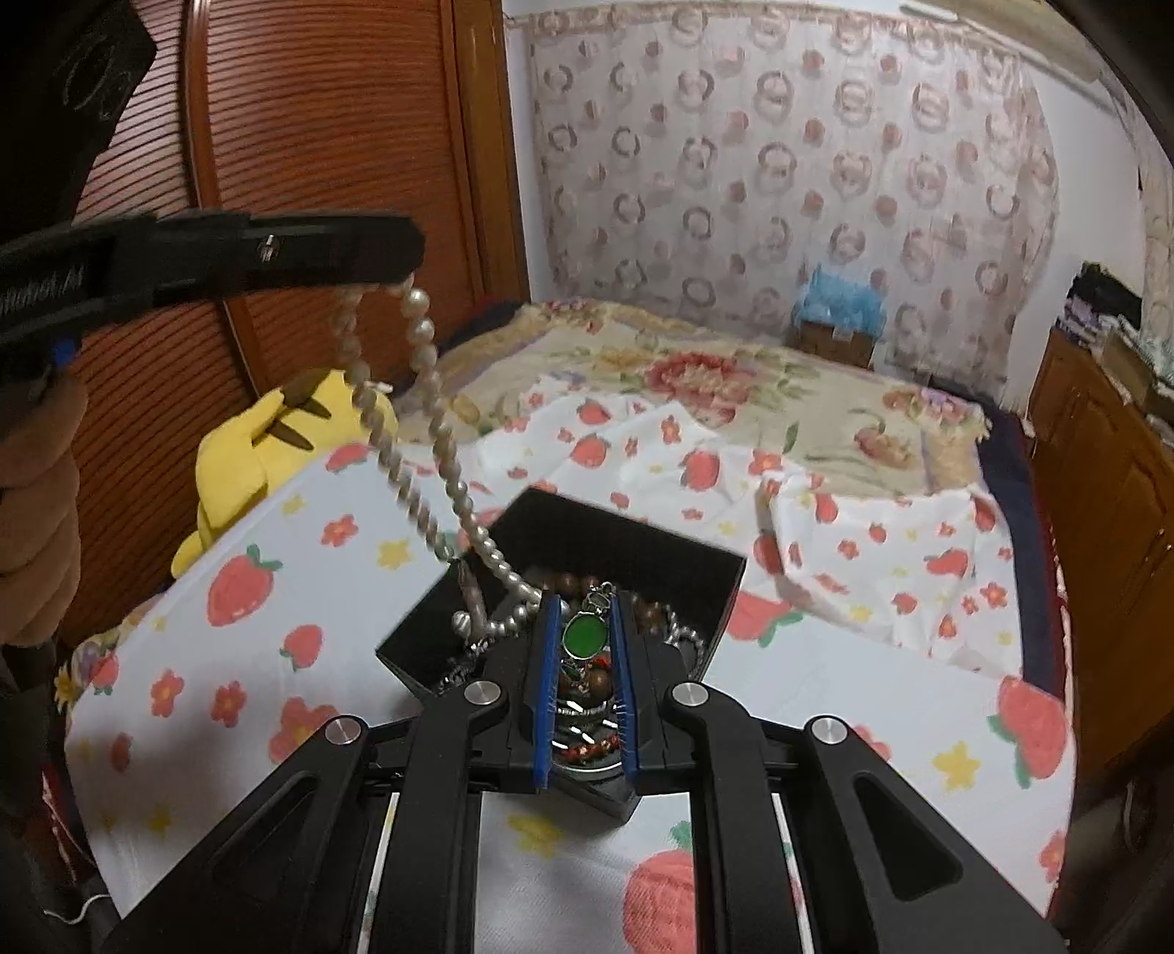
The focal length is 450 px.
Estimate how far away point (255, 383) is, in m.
0.706
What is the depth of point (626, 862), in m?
0.150
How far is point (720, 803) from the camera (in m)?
0.052
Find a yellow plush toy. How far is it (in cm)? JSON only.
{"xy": [258, 448], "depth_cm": 56.1}
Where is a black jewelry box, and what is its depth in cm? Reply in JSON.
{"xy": [544, 531], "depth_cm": 26.3}
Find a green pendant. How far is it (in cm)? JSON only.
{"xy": [585, 634], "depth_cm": 12.5}
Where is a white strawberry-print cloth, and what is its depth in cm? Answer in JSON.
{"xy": [263, 643], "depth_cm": 24.5}
